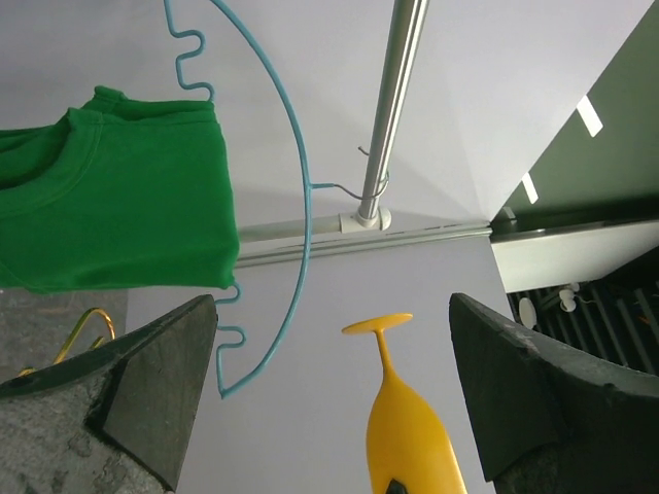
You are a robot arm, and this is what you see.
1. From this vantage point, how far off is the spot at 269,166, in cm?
69.8 cm
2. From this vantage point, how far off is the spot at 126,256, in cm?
37.9 cm
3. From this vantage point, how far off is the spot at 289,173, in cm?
72.7 cm
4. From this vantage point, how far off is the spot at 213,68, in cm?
50.0 cm
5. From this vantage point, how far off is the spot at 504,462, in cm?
9.8 cm
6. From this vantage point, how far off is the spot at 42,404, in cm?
6.0 cm
